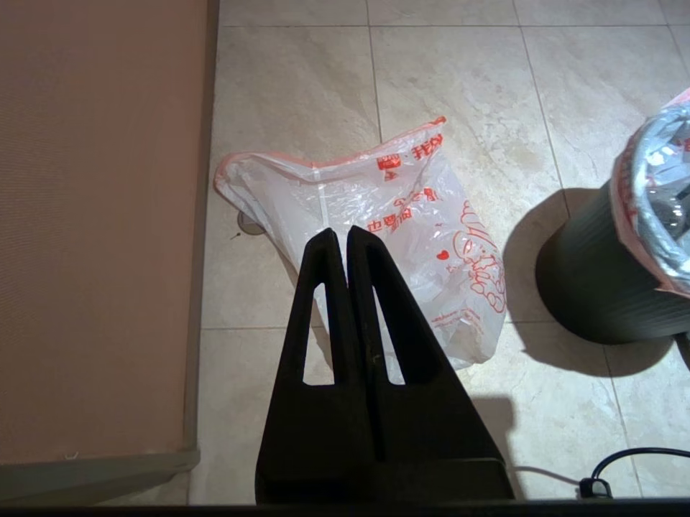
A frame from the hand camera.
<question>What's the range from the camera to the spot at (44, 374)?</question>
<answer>About 10.6 in from the camera.</answer>
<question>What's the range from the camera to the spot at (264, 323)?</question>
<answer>About 27.0 in from the camera.</answer>
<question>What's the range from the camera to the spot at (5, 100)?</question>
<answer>About 9.4 in from the camera.</answer>
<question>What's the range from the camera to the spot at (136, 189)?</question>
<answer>About 17.0 in from the camera.</answer>
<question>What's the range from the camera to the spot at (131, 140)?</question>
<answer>About 16.7 in from the camera.</answer>
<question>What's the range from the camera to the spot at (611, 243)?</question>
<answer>About 22.9 in from the camera.</answer>
